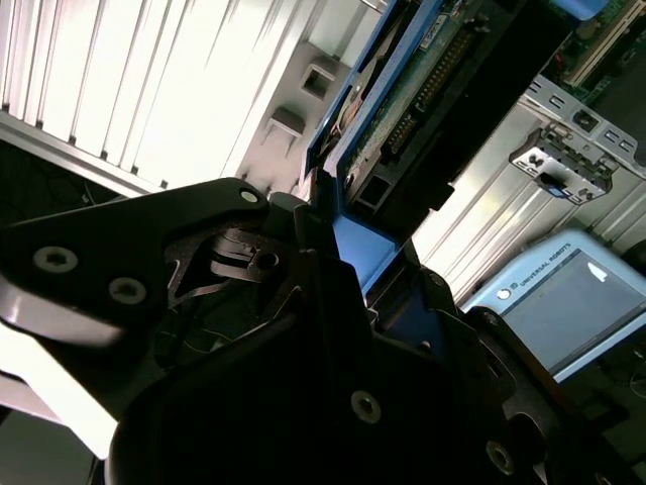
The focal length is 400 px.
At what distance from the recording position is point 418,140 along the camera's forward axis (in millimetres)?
123

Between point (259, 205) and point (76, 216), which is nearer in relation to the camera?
point (76, 216)

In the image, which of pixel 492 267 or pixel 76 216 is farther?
pixel 492 267

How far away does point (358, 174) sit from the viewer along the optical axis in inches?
5.51

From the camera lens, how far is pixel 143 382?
0.067 metres

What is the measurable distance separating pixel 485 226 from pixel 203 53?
40.7 cm

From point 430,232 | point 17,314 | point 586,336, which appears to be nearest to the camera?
point 17,314

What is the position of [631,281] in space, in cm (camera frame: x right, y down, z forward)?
(41.2, 5.4, 52.6)

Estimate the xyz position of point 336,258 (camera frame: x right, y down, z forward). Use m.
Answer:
(0.004, 0.004, 0.100)

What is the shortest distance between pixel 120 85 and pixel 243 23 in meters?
0.161

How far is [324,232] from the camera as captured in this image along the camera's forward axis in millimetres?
113

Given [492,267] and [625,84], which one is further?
[492,267]

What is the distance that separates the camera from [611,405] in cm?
190.2

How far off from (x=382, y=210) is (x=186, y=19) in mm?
394

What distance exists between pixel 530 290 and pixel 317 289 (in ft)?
1.765

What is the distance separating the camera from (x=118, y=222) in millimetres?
81

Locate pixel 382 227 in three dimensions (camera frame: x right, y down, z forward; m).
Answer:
(0.020, -0.004, 0.136)

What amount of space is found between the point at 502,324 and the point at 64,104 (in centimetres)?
53.1

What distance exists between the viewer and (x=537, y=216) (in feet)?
1.714

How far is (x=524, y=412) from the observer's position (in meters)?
0.102

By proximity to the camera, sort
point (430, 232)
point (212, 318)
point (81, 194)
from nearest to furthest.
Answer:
point (430, 232) < point (81, 194) < point (212, 318)

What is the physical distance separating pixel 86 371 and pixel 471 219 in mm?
524

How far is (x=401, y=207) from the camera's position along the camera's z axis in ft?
0.436
